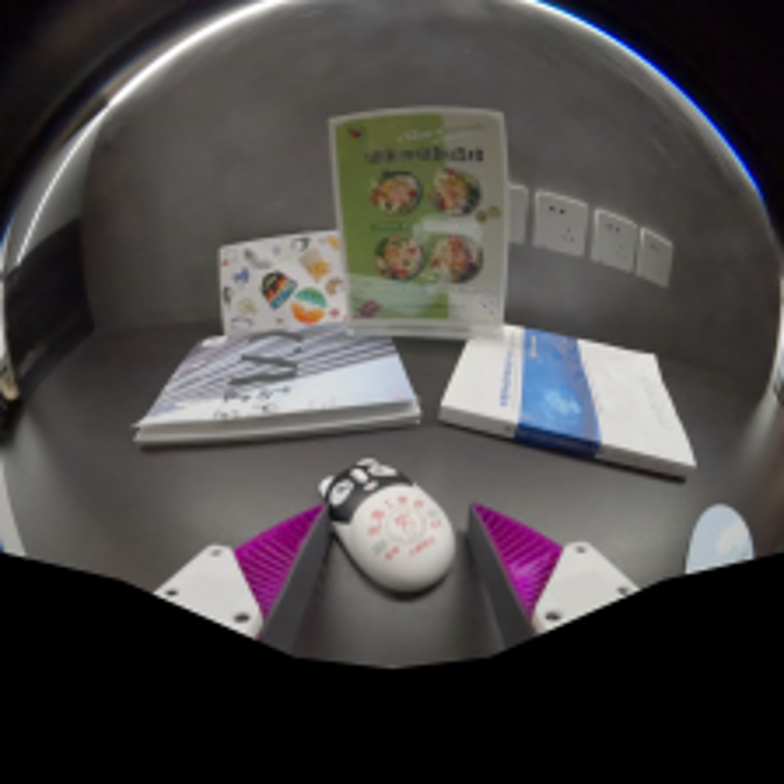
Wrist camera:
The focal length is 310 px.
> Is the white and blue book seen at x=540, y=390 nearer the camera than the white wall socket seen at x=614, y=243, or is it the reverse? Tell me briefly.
The white and blue book is closest.
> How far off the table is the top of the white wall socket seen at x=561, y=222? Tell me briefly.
Its top is 0.232 m up.
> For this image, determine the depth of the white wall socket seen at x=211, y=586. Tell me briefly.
The depth is 0.070 m.
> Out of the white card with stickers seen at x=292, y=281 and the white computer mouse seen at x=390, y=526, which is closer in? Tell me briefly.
Should be the white computer mouse.
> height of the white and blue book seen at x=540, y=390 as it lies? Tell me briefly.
I'd say 0.032 m.
